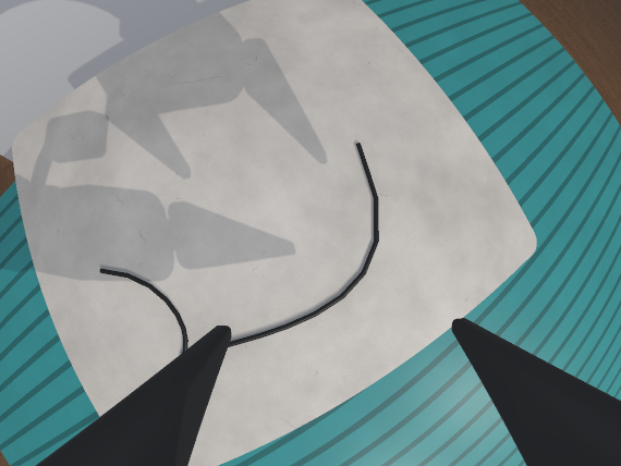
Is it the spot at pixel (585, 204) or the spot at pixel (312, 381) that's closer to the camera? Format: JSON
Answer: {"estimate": "spot at pixel (312, 381)"}
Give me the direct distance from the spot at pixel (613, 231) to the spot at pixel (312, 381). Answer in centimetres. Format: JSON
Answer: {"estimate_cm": 34.9}
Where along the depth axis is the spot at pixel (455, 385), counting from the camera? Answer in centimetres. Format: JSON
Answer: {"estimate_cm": 20.5}
